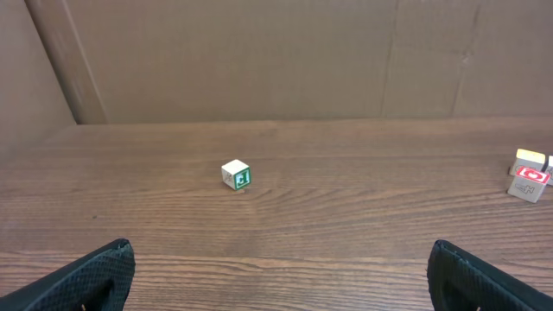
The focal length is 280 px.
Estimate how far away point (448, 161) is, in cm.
44.1
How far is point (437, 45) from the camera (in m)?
0.53
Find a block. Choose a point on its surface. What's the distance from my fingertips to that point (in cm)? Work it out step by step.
Where the fingertips would meet: pixel (274, 255), depth ≈ 9.5 cm
Block: pixel (235, 169), depth ≈ 39.5 cm
Ahead = object depth − fingertip depth = 39.5 − 9.5 = 30.0 cm
Right of the fingertips ≈ -5.9 cm
Down from the fingertips ≈ -1.4 cm
Straight-line distance = √(ahead² + right² + down²) = √(30.0² + (-5.9)² + (-1.4)²) = 30.6 cm
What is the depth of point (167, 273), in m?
0.29
